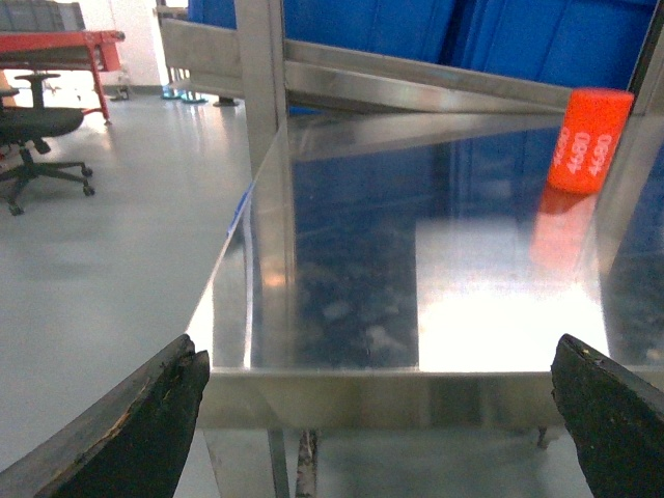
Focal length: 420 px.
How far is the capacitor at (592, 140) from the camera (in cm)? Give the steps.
Real size ≈ 4.7 cm
Endpoints: (561, 130), (615, 148)
Size in pixels = √((615 - 561)² + (148 - 130)²) = 57 px
Depth = focal length × real size / size in pixels = 420 × 4.7 / 57 = 34.6 cm
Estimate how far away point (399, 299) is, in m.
0.238
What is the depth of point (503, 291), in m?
0.246
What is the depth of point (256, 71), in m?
0.623
